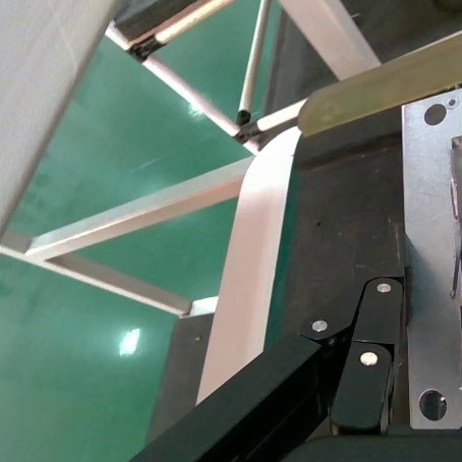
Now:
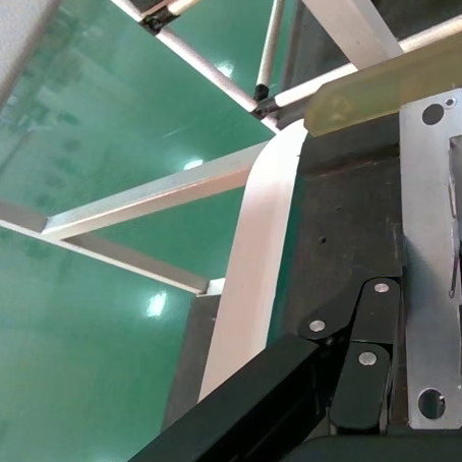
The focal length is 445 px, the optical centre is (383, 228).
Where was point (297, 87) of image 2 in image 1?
[279, 111]
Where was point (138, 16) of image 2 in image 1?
[126, 45]
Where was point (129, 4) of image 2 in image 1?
[118, 33]
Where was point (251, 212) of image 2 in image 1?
[248, 211]
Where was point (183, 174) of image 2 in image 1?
[173, 189]
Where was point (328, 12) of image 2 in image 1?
[316, 32]
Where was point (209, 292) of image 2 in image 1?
[192, 313]
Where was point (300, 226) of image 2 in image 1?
[297, 214]
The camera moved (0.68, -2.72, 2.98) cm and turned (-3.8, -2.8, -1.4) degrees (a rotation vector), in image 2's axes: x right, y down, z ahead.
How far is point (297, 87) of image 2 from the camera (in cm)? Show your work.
In image 1: (279, 111)
Lens distortion: small
Corrected for the turn = (279, 111) rotated by (3.8, 2.8, 1.4) degrees = (303, 78)
Parallax in y = 78 - 87 = -9 px, too small to triangulate
Estimated depth ≈ 92.4 cm
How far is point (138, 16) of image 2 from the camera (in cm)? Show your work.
In image 1: (126, 45)
Lens distortion: small
Corrected for the turn = (126, 45) rotated by (3.8, 2.8, 1.4) degrees = (152, 9)
Parallax in x = 152 - 138 = 14 px
Pixels from centre = 152 - 383 = -231 px
Depth = (focal length * move right - pixels from centre * move ahead) / parallax = (445 * 0.68 - (-231) * 2.98) / 14 = (302.6 - (-688.38)) / 14 = 990.98 / 14 = 70.8 cm
